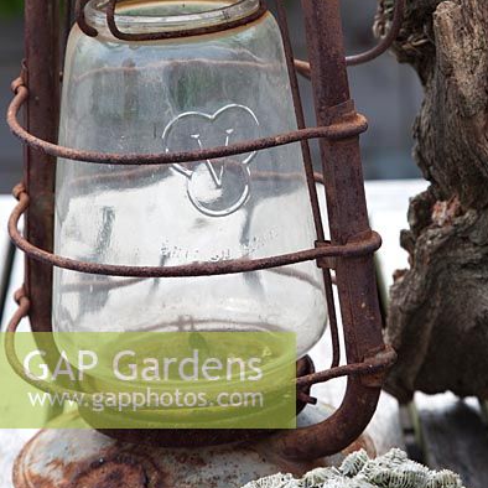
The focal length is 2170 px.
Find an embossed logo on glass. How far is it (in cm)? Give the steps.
Location: (222, 171)
Opposite edges: (209, 115), (221, 214)
Apparent span = √((221 - 209)² + (214 - 115)²) = 100 px
True span ≈ 3.4 cm
Distance from the camera = focal length · true span / apparent span = 2170 · 3.4 / 100 = 73.8 cm
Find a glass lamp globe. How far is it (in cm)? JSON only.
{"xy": [182, 193], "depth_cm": 75.1}
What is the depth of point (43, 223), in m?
0.78
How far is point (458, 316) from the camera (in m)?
0.80
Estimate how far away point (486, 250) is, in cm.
78.2
